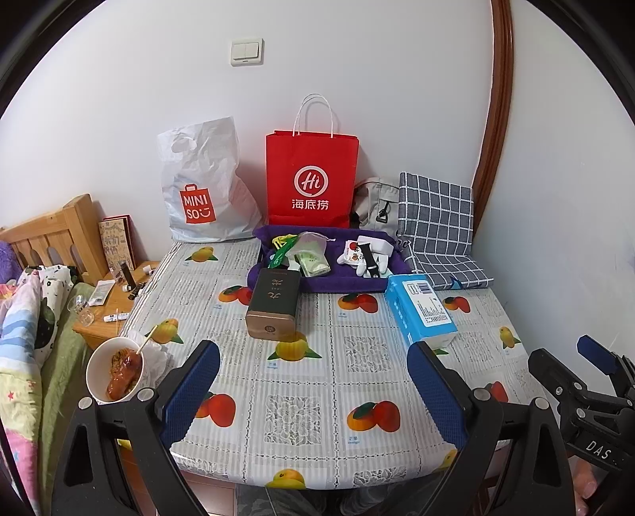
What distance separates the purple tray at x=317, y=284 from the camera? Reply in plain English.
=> The estimated depth of the purple tray at x=317, y=284 from the camera is 489 mm.
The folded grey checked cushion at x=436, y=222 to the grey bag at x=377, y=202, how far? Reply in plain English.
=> In the real scene, the folded grey checked cushion at x=436, y=222 and the grey bag at x=377, y=202 are separated by 175 mm, point to point.
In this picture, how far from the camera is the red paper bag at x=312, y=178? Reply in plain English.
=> Measured from the camera, the red paper bag at x=312, y=178 is 580 mm away.
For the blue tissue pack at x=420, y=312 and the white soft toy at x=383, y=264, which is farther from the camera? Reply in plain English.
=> Of the two, the blue tissue pack at x=420, y=312 and the white soft toy at x=383, y=264, the farther is the white soft toy.
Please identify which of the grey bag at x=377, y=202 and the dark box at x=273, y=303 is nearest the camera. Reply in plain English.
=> Of the dark box at x=273, y=303 and the grey bag at x=377, y=202, the one nearer the lens is the dark box.
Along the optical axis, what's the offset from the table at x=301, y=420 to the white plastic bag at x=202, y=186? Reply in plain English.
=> The depth offset of the white plastic bag at x=202, y=186 relative to the table at x=301, y=420 is 177 mm.
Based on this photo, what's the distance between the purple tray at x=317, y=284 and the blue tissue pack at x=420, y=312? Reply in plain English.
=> distance from the purple tray at x=317, y=284 to the blue tissue pack at x=420, y=312 is roughly 207 mm
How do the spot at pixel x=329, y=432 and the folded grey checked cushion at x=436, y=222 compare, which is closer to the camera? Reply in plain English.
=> Comparing the spot at pixel x=329, y=432 and the folded grey checked cushion at x=436, y=222, the smaller distance from the camera belongs to the spot at pixel x=329, y=432.
